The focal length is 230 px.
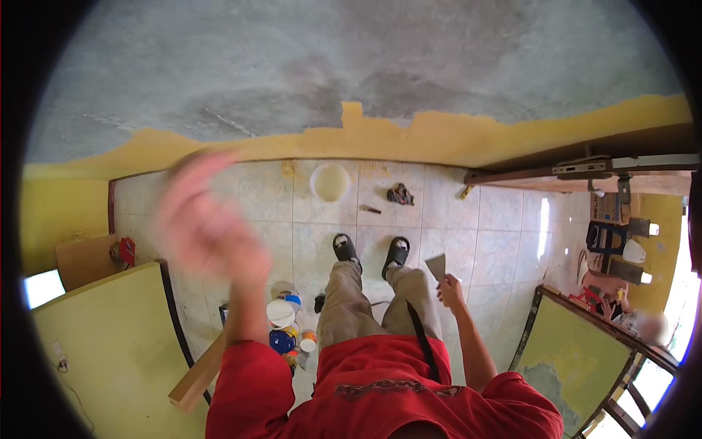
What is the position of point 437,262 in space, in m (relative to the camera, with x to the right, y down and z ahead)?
(0.242, 0.134, 0.700)

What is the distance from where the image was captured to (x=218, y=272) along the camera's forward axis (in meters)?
1.403

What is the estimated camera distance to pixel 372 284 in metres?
1.425

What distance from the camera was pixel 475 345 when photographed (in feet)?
1.448

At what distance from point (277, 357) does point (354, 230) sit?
1112 millimetres

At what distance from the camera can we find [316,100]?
1.505 ft

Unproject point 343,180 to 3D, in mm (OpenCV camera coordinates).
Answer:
(-110, -215, 1185)

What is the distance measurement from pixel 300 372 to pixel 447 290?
4.388 ft

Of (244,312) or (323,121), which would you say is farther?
(323,121)

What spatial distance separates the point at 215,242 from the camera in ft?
4.532

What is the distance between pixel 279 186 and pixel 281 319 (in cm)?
83.4

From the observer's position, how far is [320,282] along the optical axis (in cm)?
141.2

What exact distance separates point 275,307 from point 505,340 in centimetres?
189.0

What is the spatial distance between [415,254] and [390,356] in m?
0.963

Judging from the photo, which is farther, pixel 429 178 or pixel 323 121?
pixel 429 178

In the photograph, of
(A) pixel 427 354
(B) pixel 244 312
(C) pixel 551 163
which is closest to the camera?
(B) pixel 244 312

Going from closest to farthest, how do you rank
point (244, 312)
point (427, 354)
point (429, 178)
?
point (244, 312)
point (427, 354)
point (429, 178)

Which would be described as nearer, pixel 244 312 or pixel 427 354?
pixel 244 312

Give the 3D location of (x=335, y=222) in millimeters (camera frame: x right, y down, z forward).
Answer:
(-169, 9, 1361)

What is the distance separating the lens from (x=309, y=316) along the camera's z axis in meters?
1.439

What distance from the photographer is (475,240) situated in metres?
1.394

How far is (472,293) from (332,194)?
116.0 centimetres

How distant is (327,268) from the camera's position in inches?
54.61
